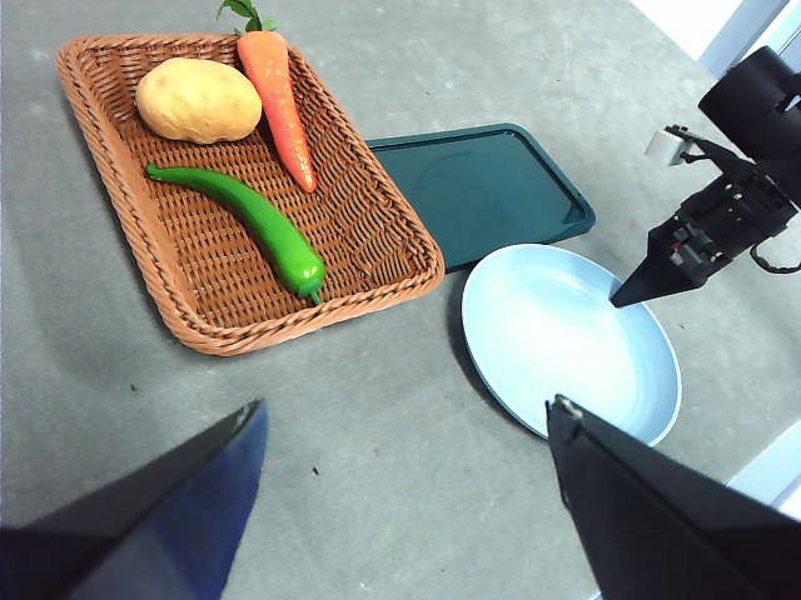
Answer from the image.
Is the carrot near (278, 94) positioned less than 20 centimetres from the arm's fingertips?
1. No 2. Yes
1. No
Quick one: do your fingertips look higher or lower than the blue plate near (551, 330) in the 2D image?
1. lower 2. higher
1. lower
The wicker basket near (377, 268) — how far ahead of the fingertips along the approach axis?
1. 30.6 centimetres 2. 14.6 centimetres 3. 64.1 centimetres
1. 30.6 centimetres
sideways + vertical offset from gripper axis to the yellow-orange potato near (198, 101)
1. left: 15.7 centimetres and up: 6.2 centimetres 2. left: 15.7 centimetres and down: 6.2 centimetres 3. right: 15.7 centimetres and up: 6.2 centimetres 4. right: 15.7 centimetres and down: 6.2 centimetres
1. left: 15.7 centimetres and up: 6.2 centimetres
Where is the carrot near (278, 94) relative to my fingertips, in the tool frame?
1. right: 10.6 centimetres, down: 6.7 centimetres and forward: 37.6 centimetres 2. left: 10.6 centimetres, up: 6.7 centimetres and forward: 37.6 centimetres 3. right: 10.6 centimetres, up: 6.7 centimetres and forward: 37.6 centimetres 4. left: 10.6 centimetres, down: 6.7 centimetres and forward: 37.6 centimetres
2. left: 10.6 centimetres, up: 6.7 centimetres and forward: 37.6 centimetres
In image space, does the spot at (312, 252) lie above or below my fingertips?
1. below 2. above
2. above
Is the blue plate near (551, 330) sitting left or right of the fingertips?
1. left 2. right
2. right
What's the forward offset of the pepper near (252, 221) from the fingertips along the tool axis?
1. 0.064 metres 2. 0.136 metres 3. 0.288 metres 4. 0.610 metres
3. 0.288 metres
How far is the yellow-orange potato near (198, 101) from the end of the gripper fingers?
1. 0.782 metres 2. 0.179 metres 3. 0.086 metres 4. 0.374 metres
4. 0.374 metres
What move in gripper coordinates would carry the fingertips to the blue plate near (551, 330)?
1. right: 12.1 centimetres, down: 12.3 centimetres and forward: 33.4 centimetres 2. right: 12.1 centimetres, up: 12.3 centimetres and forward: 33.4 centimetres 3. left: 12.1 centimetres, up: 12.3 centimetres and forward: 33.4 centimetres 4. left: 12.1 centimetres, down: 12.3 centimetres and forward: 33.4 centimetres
1. right: 12.1 centimetres, down: 12.3 centimetres and forward: 33.4 centimetres
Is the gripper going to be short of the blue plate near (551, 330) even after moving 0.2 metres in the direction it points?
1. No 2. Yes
2. Yes
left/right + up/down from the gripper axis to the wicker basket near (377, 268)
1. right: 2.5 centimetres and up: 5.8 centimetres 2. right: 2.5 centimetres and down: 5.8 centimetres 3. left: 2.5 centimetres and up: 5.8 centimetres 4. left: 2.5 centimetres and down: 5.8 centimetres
4. left: 2.5 centimetres and down: 5.8 centimetres
